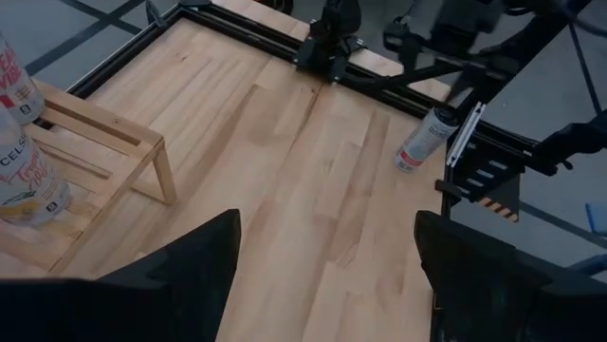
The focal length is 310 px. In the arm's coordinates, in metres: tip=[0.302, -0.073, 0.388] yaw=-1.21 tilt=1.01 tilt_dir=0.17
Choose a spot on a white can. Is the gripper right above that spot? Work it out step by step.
White can: pixel (22, 99)
Spot straight below the gripper: below the picture
Error right in the picture ≈ -0.263 m
Error up in the picture ≈ 0.203 m
Picture right, in the arm's axes = (cos(yaw), sin(yaw)) = (cos(-1.21), sin(-1.21)) = (0.353, -0.936)
Picture up, in the arm's axes = (-sin(yaw), cos(yaw)) = (0.936, 0.353)
Move = error right × picture right + error up × picture up = -0.263 × (0.353, -0.936) + 0.203 × (0.936, 0.353) = (0.097, 0.318) m
Target = tip + move = (0.302, -0.073) + (0.097, 0.318) = (0.399, 0.245) m
Length of the move = √(0.097² + 0.318²) = 0.332 m
Lined up (within 0.02 m)? 0.332 ≥ 0.02, so no
